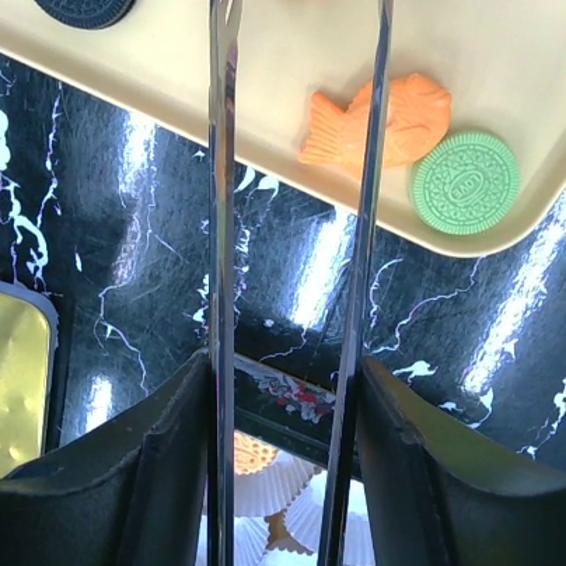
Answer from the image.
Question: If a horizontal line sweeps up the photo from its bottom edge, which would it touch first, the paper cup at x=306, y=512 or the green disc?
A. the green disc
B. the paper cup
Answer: B. the paper cup

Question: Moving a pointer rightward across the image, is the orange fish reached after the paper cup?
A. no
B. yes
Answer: B. yes

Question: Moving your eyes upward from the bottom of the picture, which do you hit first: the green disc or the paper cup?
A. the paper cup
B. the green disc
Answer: A. the paper cup

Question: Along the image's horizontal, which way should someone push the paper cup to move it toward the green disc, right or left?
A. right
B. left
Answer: A. right

